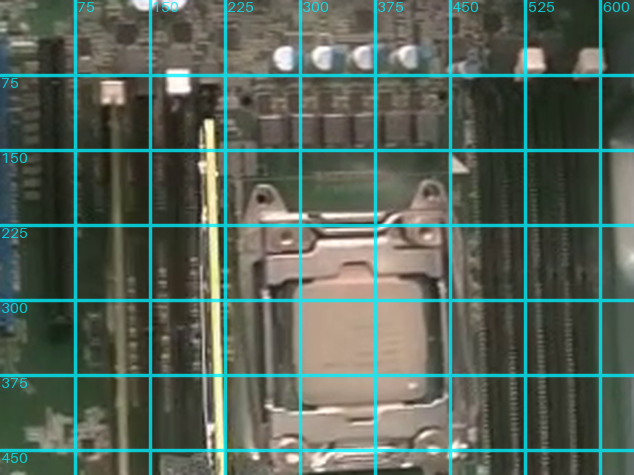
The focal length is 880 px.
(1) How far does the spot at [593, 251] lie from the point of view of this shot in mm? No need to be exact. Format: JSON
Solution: {"value_mm": 316}
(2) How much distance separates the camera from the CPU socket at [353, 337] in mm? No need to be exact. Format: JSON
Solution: {"value_mm": 291}
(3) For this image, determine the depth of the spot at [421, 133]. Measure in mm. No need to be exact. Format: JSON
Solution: {"value_mm": 294}
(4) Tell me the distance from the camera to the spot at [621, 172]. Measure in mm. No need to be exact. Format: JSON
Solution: {"value_mm": 316}
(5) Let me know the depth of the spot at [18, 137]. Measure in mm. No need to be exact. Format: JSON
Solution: {"value_mm": 270}
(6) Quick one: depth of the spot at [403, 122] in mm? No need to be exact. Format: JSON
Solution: {"value_mm": 293}
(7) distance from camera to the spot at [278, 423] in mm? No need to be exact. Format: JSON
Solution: {"value_mm": 287}
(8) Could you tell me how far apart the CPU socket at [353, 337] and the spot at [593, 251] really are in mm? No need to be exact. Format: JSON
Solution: {"value_mm": 89}
